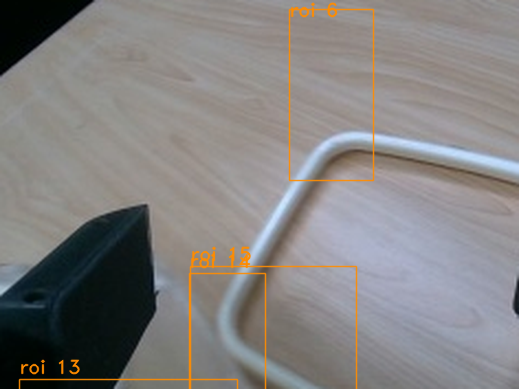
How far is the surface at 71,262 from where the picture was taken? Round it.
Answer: Roughly 8 centimeters
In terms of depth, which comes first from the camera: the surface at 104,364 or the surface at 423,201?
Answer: The surface at 104,364
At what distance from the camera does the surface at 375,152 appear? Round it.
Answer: Roughly 30 centimeters
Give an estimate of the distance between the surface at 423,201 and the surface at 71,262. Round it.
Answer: Roughly 23 centimeters
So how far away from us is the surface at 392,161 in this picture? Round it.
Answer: Roughly 30 centimeters
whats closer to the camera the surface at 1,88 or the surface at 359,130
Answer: The surface at 359,130
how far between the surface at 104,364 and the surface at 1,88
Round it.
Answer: Roughly 52 centimeters
